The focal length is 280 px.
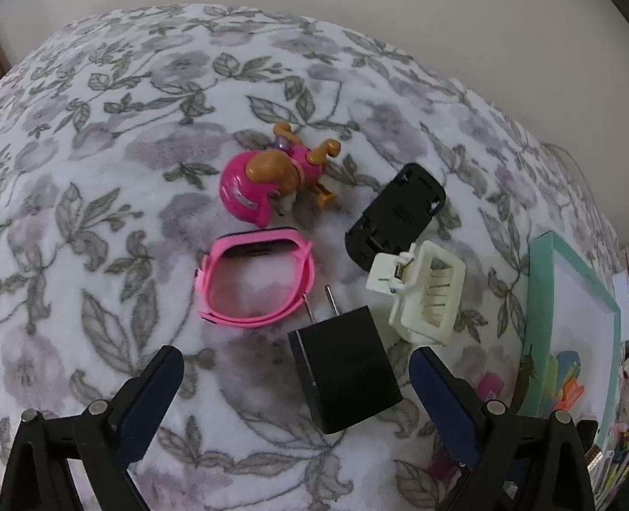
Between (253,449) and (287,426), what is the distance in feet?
0.07

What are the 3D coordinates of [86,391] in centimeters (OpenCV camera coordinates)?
(-13.0, 7.7, 10.5)

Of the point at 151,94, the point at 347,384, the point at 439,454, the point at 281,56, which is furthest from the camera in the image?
the point at 281,56

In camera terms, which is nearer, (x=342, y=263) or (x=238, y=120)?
(x=342, y=263)

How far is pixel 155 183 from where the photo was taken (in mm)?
158

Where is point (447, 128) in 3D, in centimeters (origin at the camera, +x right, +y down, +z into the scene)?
(13.3, -12.6, 23.3)

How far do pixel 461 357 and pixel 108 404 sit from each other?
19.0 cm

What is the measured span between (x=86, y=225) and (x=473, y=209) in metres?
0.29

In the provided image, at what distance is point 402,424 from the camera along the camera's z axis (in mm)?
137

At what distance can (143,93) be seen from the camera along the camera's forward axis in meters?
0.19

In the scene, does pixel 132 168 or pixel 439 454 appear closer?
pixel 439 454

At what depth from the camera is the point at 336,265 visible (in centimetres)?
16.2

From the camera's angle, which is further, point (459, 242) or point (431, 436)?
point (459, 242)

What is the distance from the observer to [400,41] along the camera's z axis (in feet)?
0.98

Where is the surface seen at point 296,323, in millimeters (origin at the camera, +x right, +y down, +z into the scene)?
(-10, 36, 146)

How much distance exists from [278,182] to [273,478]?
157mm

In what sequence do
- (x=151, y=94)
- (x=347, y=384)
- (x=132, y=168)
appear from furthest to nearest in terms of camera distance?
1. (x=151, y=94)
2. (x=132, y=168)
3. (x=347, y=384)

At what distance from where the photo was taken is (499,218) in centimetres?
20.7

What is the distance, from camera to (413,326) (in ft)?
0.42

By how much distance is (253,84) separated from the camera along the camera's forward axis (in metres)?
0.21

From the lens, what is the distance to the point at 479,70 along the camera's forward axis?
28.5 centimetres

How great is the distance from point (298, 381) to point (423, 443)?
0.301ft

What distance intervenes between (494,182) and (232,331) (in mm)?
256
